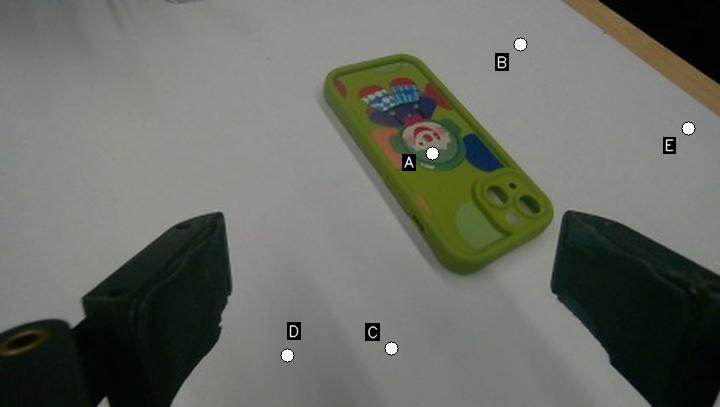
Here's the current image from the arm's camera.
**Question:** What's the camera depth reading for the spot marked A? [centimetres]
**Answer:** Approx. 21.2 centimetres.

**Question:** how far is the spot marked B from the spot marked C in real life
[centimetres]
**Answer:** Approx. 27.8 centimetres.

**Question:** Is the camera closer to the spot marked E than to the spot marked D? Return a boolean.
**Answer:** False

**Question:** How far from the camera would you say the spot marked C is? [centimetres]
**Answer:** Approx. 16.0 centimetres.

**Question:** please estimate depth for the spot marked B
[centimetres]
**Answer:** Approx. 31.1 centimetres.

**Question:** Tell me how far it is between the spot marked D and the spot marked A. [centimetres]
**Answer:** Approx. 13.0 centimetres.

